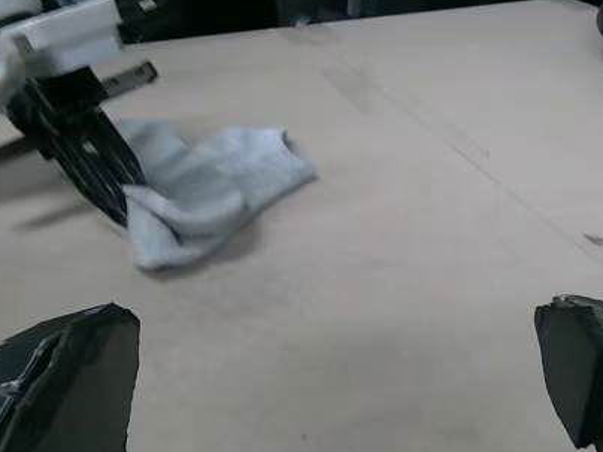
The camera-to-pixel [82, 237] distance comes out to 33 cm.
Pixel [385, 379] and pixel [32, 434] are 20 cm apart.
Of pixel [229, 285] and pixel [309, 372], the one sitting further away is pixel [229, 285].
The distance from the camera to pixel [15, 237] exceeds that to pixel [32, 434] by 27 cm.
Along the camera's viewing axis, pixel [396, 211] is 36 cm out.
